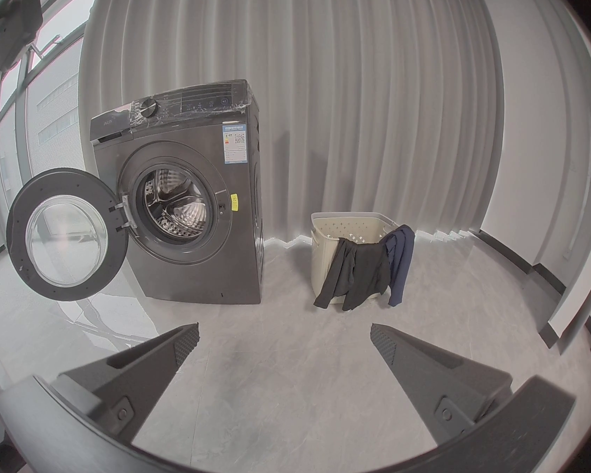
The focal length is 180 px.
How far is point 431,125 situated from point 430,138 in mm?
99

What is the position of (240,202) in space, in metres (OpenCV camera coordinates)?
(-0.173, -0.108, 0.562)

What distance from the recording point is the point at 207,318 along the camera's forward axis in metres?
0.71

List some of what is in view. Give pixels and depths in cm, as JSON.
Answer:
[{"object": "basket", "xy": [350, 229], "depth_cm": 92.6}]

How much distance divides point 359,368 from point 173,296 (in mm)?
843

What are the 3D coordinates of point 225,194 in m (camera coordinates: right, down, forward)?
(-0.222, -0.134, 0.547)

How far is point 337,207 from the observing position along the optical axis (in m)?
1.24

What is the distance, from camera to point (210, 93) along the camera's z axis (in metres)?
0.40

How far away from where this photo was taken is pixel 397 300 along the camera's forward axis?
28.64 inches

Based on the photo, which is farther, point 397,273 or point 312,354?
point 397,273

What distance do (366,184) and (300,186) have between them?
1.485 feet

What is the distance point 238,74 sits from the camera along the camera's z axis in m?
0.76

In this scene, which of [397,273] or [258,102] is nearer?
[397,273]

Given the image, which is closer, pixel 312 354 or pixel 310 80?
pixel 312 354

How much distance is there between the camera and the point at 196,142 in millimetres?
456

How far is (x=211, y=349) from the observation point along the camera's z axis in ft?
1.92

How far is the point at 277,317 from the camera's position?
75.4 cm

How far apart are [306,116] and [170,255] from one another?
1.05 m
